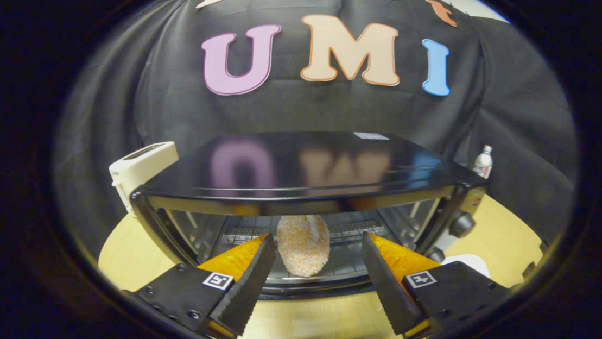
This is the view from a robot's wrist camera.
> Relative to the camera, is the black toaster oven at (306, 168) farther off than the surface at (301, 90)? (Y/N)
N.
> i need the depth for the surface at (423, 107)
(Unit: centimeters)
It's roughly 51.8 cm from the lens.
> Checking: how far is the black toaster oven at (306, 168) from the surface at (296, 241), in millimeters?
Straight line: 82 mm.
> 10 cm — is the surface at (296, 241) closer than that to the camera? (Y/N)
N.
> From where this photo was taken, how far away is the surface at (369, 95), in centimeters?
The depth is 51.1 cm.
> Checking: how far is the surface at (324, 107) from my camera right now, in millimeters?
About 532 mm from the camera.
